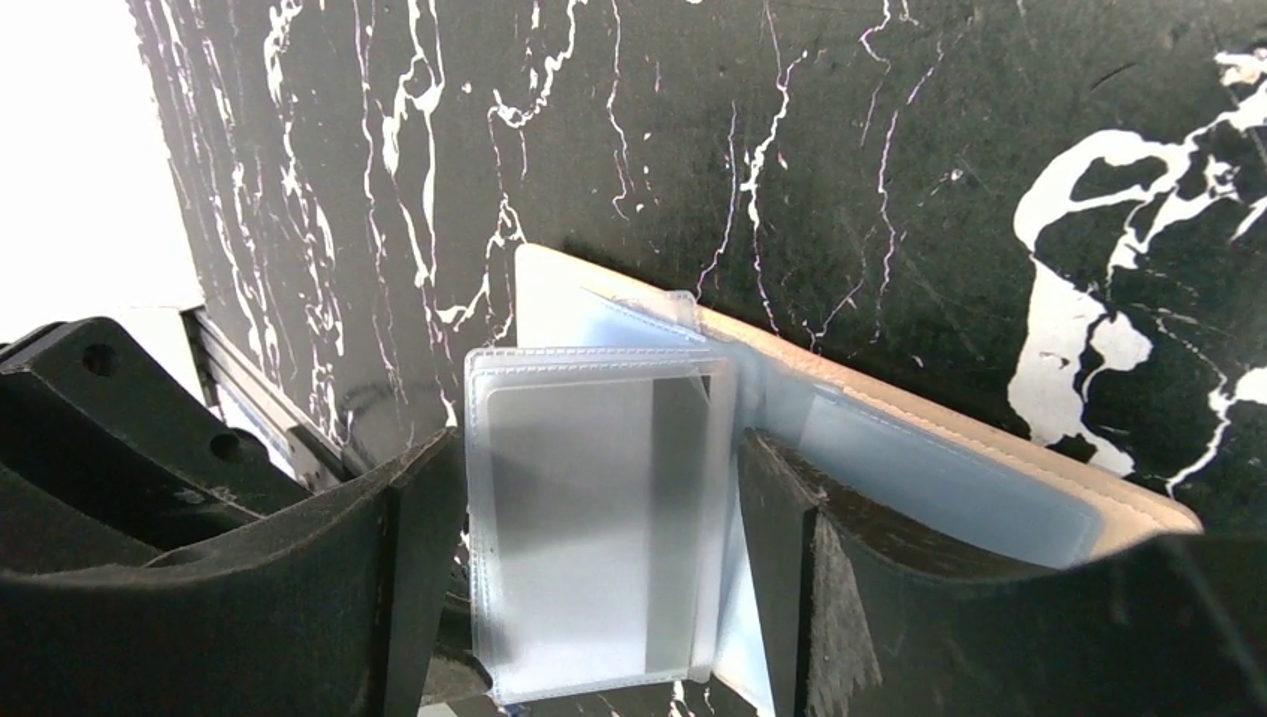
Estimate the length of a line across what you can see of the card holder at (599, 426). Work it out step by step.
Real size ≈ 5.9 cm
Opposite edges: (471, 526), (723, 526)
Size in pixels = 723 − 471 = 252 px
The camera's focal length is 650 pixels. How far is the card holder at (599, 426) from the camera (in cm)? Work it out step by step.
Depth = focal length × real size ÷ size in pixels = 650 × 5.9 ÷ 252 = 15.2 cm
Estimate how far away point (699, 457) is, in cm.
14.6
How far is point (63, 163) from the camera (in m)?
0.453
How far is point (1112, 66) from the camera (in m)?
0.089
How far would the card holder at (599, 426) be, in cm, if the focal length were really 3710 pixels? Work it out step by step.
Depth = focal length × real size ÷ size in pixels = 3710 × 5.9 ÷ 252 = 86.9 cm
